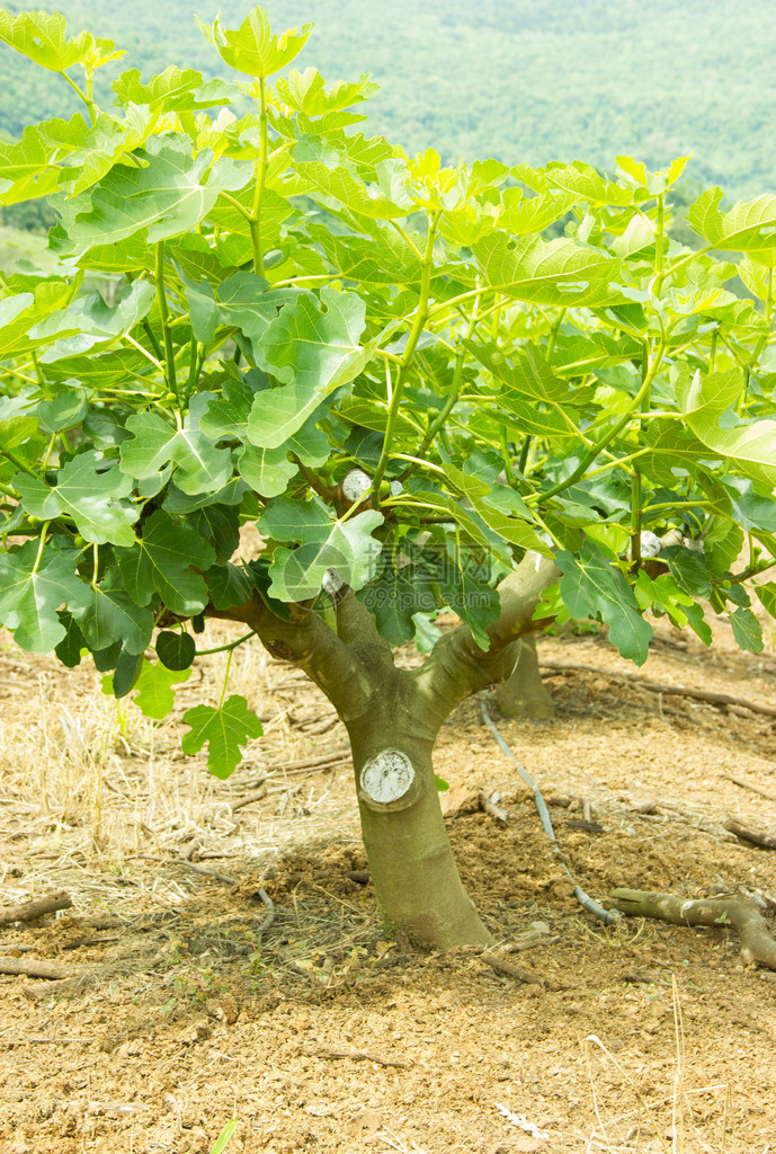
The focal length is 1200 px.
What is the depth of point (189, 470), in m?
1.34
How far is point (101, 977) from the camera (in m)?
1.99
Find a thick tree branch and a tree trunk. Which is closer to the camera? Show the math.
Thick tree branch: pixel (504, 635), depth: about 173.3 cm
Tree trunk: pixel (404, 736), depth: about 193.4 cm
Compare the depths: 173.3 < 193.4
Answer: thick tree branch
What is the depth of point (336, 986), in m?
1.89
